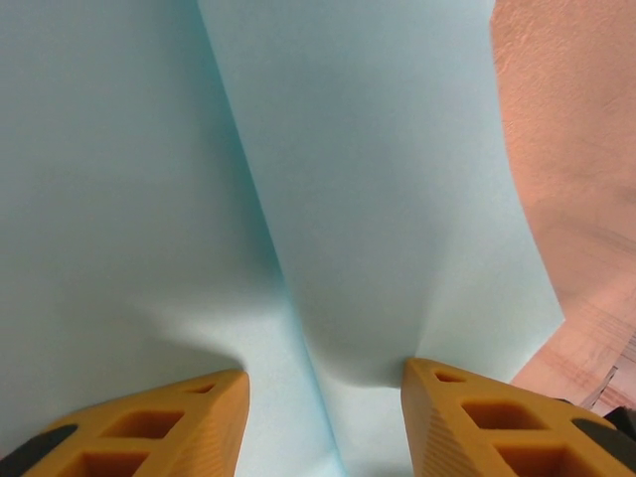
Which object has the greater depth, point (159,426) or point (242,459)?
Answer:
point (242,459)
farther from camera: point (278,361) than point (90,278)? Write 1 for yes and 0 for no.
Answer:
1
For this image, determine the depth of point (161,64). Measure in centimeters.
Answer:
5.2 centimeters
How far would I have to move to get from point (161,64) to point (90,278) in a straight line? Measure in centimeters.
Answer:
3.4 centimeters
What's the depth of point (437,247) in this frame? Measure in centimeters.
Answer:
10.6 centimeters
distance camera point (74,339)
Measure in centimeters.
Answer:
6.3 centimeters
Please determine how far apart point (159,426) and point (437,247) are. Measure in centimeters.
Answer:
7.9 centimeters
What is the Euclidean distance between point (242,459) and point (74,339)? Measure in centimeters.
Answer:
6.4 centimeters
